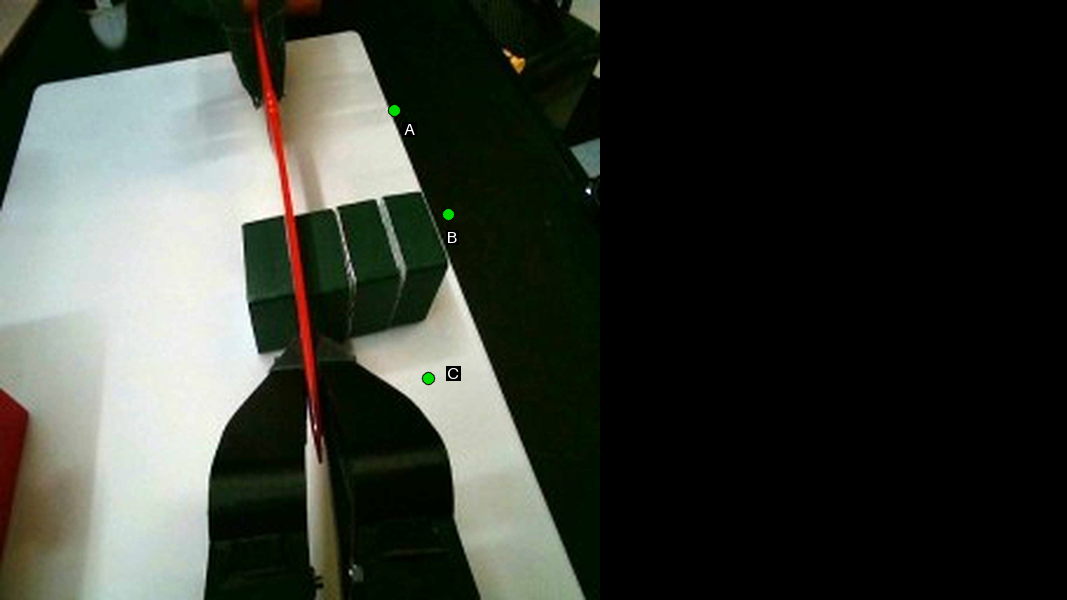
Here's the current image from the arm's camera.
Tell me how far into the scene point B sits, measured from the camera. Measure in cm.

19.1

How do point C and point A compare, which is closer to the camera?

point C

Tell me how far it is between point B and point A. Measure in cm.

7.2

